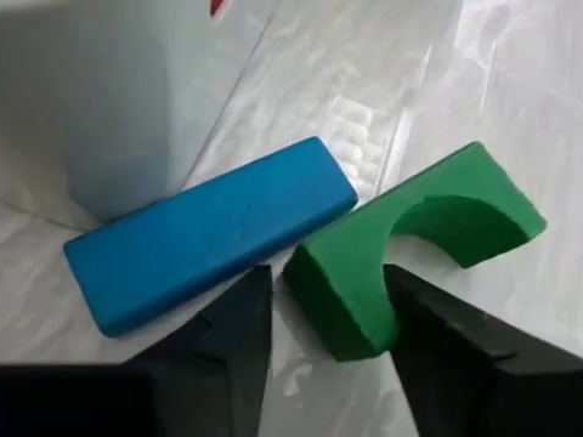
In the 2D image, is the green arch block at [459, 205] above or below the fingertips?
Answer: Above.
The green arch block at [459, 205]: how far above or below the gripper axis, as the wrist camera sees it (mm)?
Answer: 22 mm up.
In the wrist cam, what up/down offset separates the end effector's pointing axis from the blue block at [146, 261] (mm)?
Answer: 12 mm up.
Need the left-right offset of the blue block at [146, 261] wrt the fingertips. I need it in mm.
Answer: 44 mm left.
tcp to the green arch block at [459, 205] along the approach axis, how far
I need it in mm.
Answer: Approximately 6 mm.
